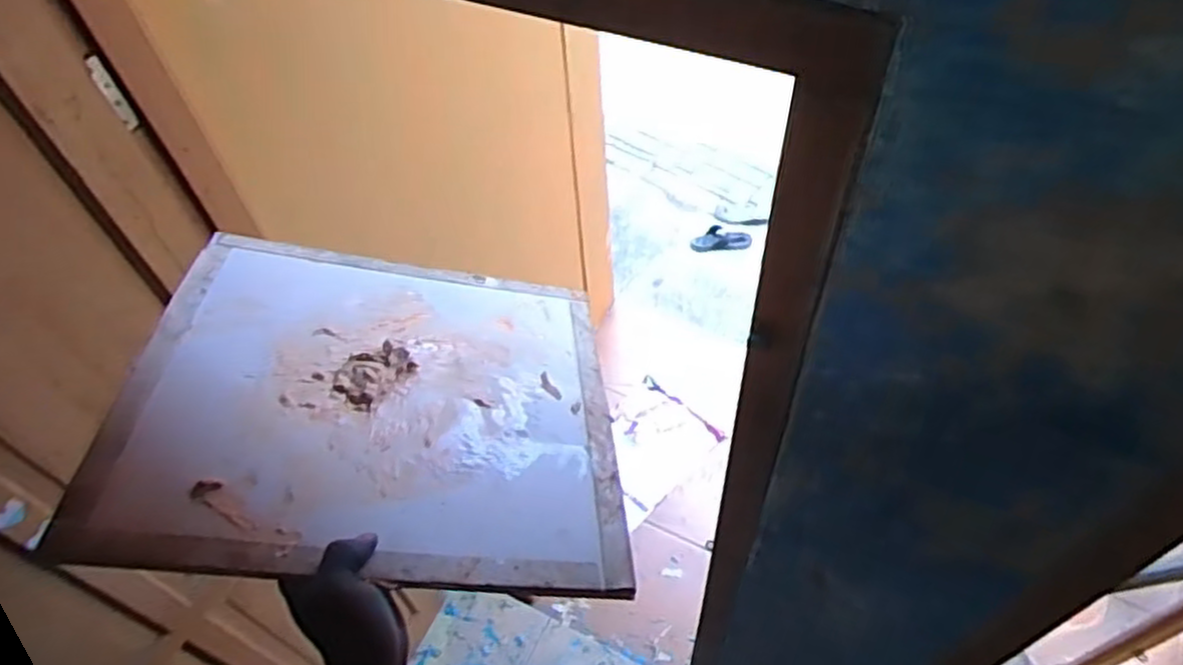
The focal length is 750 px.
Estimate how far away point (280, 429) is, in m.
0.592
